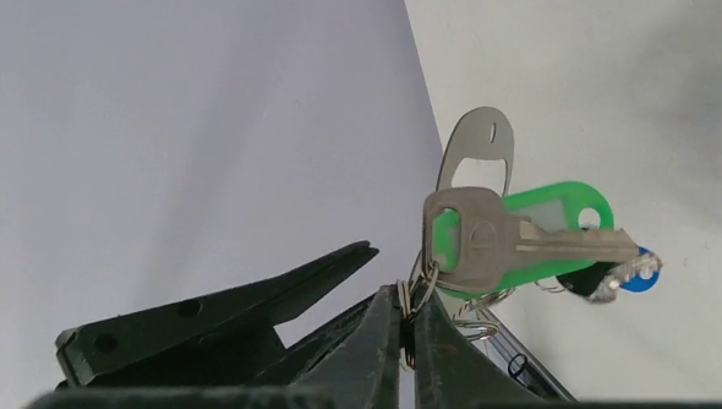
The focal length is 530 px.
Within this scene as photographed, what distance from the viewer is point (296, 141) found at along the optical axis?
0.783 meters

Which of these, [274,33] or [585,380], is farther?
[274,33]

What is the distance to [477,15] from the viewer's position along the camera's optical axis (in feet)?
1.629

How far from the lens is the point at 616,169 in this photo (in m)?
0.338

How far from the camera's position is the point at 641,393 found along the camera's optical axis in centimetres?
39.1

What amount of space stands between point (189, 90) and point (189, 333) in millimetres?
597

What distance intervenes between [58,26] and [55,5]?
2.5cm

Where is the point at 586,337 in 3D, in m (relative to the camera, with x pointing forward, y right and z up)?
(0.468, 0.211, -0.124)

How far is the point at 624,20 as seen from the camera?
0.942 ft

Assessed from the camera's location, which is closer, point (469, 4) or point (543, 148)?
point (543, 148)

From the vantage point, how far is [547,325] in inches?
22.17

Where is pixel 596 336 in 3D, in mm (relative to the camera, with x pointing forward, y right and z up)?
(446, 210, -117)

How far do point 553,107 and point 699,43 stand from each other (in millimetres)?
165

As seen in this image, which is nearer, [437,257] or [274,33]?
[437,257]

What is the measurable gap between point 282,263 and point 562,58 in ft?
1.822

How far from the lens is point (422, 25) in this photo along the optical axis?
694 millimetres

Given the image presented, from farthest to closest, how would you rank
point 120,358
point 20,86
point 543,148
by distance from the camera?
point 20,86, point 543,148, point 120,358

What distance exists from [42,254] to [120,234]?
0.104 metres

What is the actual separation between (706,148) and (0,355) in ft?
2.963

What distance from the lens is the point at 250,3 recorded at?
742mm

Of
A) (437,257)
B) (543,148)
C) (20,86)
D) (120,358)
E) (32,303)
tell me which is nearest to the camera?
(437,257)

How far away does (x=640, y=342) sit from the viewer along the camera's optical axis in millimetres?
372

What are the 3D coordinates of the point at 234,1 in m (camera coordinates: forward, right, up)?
(0.740, -0.167, 0.270)
